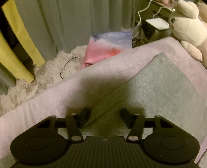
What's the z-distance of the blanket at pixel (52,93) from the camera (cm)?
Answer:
19.7 cm
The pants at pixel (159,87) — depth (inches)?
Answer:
6.9 in
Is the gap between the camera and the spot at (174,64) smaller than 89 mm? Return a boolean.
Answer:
False
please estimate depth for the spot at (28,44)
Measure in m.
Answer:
0.474 m
